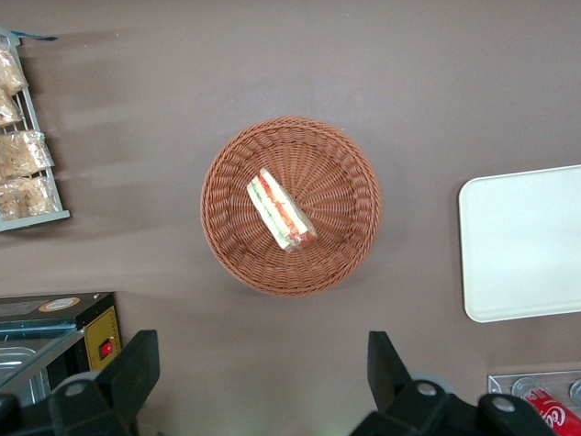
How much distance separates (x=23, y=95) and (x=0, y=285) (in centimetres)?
35.6

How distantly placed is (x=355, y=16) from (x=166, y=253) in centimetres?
52.3

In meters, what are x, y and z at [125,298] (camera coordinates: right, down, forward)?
(-0.312, 0.153, 0.669)

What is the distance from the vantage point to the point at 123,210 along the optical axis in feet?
2.113

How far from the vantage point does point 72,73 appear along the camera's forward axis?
611 millimetres

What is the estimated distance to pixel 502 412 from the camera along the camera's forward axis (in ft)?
0.297

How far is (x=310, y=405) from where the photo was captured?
0.688m

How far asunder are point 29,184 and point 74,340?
27.6 cm

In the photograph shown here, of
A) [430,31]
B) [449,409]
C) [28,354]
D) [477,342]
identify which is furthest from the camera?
[477,342]

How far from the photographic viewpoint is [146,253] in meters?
0.655

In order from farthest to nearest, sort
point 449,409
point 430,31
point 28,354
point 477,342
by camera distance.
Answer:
point 477,342
point 430,31
point 28,354
point 449,409

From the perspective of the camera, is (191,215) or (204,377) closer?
(191,215)

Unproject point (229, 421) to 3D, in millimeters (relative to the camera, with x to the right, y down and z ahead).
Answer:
(-122, 406, 700)

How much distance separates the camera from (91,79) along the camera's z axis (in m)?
0.612

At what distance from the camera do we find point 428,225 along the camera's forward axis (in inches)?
24.78

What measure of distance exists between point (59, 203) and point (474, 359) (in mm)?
814

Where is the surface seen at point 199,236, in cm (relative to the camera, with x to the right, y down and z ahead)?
(-16.4, 3.3, 64.6)

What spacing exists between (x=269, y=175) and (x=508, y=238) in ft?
1.428

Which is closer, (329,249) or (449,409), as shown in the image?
(449,409)

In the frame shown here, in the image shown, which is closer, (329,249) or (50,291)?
(329,249)

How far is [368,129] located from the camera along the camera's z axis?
60.9cm

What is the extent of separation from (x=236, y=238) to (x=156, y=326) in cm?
23.9

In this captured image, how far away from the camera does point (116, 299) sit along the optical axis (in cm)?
67.0
